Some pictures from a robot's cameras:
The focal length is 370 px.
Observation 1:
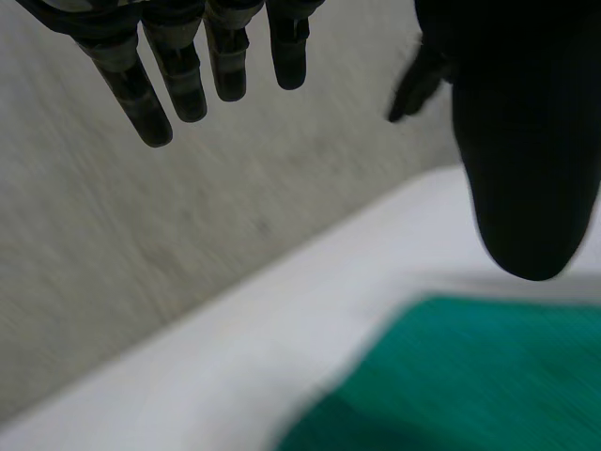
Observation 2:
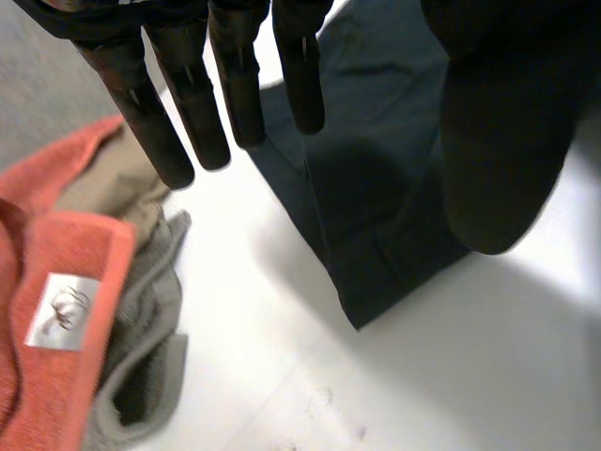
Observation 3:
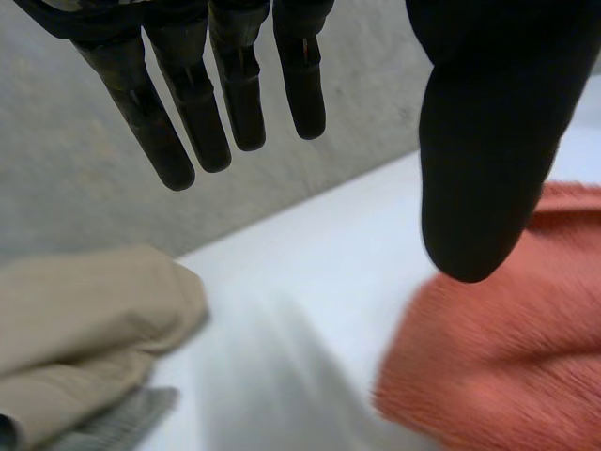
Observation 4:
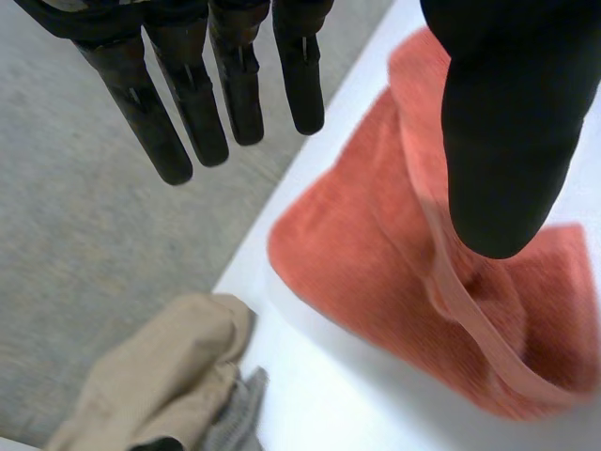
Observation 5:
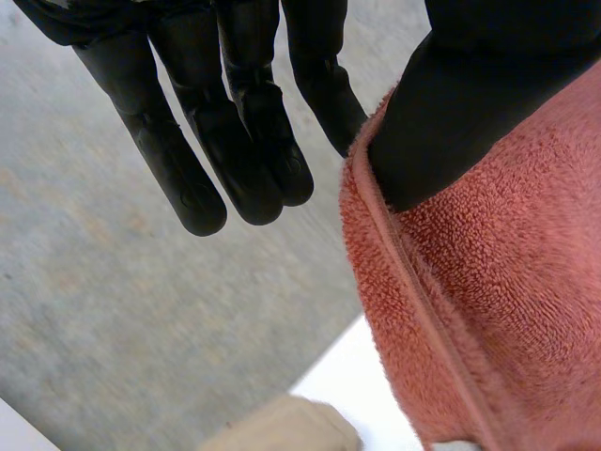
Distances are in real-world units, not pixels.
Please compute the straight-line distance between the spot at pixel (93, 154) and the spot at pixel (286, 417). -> Approximately 20.0 in
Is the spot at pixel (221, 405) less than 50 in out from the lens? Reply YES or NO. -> YES
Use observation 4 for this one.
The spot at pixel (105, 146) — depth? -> Approximately 23.2 in
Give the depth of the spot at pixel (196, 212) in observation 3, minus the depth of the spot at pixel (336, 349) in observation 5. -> -3.8 in
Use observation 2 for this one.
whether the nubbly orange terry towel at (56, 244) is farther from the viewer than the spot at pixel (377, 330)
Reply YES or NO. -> YES
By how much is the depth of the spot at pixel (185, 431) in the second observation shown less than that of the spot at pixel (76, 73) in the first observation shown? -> 11.6 in
